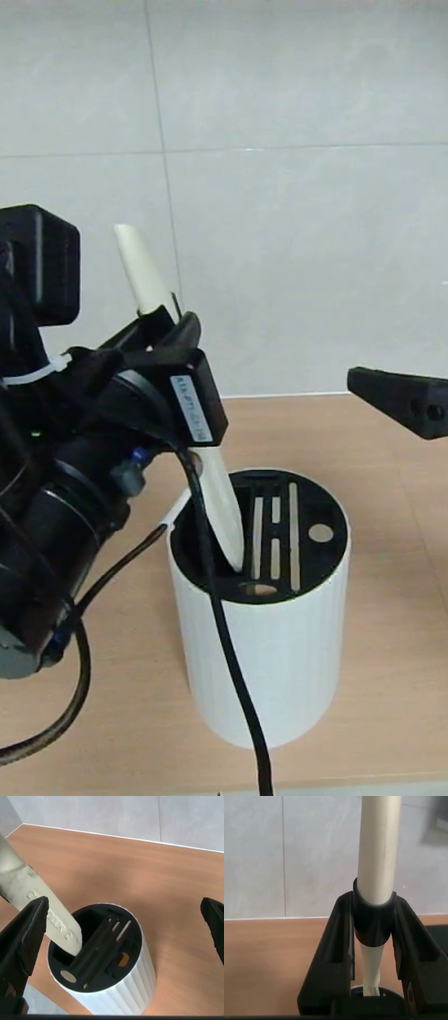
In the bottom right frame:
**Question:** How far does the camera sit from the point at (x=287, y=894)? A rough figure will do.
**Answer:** 72 cm

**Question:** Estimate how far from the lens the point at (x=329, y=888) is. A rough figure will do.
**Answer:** 74 cm

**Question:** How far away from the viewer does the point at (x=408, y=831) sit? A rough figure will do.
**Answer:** 60 cm

